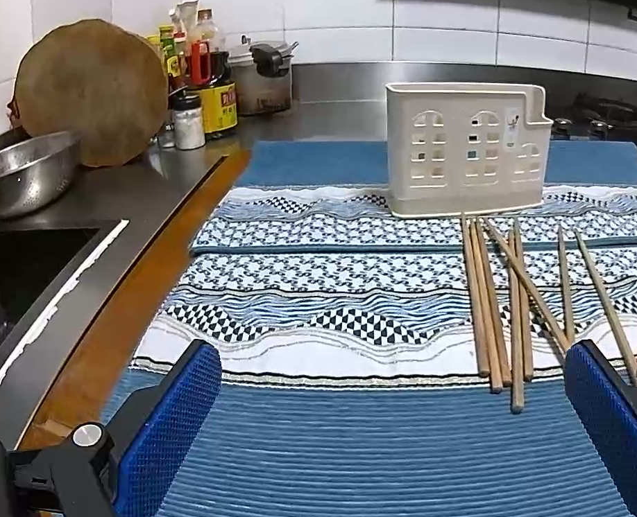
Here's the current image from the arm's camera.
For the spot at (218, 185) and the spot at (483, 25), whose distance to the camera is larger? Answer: the spot at (483, 25)
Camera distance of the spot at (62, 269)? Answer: 45.4 cm
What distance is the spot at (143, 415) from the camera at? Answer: 8.2 cm
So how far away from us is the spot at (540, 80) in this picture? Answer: 112.3 cm
